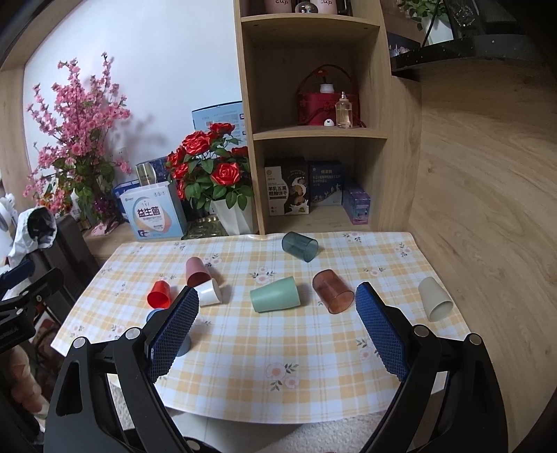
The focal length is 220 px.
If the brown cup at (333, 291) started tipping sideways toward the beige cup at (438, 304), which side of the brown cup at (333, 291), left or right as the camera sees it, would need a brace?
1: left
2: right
2

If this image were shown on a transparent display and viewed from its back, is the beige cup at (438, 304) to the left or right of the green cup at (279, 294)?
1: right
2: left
2

